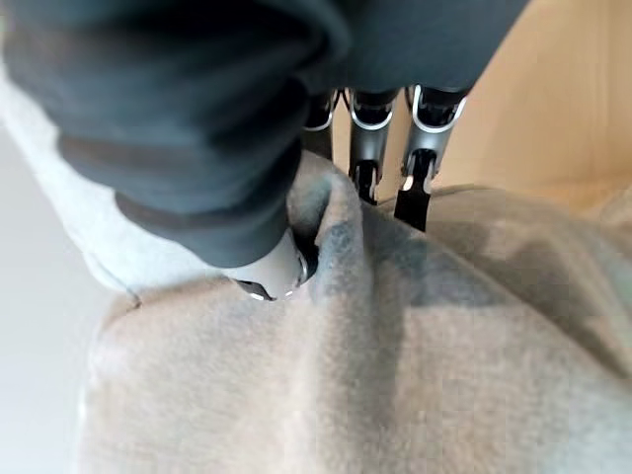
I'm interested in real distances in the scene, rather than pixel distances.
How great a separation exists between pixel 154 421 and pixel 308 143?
11.5 cm

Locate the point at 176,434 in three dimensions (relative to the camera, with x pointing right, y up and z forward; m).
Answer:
(-0.046, -0.065, 0.114)

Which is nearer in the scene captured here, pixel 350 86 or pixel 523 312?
pixel 350 86

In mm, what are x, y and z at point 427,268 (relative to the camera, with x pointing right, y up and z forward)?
(43, -5, 107)

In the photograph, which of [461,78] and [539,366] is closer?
[461,78]

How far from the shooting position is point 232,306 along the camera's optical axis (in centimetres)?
12.2

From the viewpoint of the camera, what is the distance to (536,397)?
9.3 cm

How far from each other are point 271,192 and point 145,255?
8.1cm

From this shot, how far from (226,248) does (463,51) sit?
2.48 inches

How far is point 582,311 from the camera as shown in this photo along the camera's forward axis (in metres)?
0.113

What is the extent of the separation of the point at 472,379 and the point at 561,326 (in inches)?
1.70

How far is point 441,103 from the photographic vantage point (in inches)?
3.90

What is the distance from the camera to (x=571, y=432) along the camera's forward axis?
0.089 metres

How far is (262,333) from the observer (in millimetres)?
118

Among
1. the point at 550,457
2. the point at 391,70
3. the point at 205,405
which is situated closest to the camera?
the point at 391,70

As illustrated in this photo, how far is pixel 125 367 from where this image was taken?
0.122 meters

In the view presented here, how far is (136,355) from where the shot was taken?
0.122m

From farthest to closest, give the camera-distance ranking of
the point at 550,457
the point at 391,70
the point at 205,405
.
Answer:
the point at 205,405, the point at 550,457, the point at 391,70

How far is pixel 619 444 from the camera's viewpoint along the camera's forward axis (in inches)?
3.40

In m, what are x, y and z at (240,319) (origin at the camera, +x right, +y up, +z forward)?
(-0.024, -0.025, 0.121)

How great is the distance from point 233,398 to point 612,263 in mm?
149

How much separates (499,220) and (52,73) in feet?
0.453

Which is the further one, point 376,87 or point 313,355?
point 313,355
